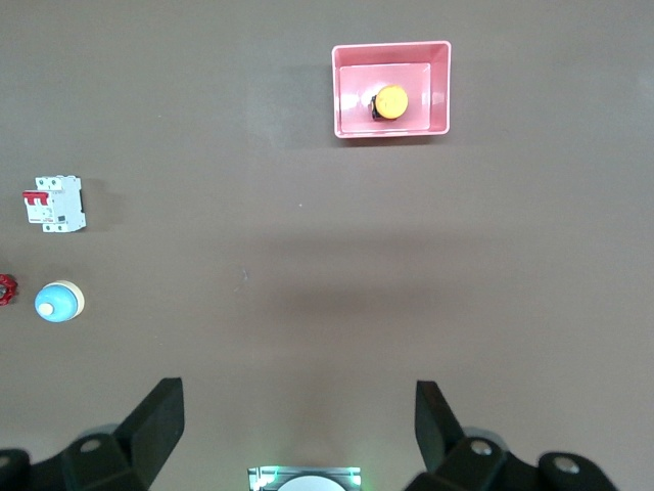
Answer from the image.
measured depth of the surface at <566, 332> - 63 centimetres
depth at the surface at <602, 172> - 57 centimetres
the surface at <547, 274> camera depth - 61 centimetres
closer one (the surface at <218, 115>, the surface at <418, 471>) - the surface at <218, 115>
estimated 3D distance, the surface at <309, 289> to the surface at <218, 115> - 29 centimetres
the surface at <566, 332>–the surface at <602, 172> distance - 25 centimetres
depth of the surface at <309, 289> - 62 centimetres
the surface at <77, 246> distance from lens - 61 centimetres
